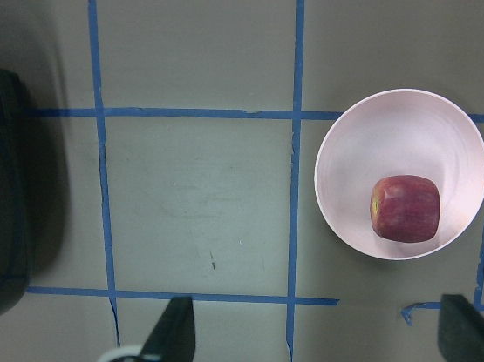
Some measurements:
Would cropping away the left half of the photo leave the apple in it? yes
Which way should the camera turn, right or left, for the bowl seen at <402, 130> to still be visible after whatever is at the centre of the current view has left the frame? right
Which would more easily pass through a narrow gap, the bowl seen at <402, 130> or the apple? the apple
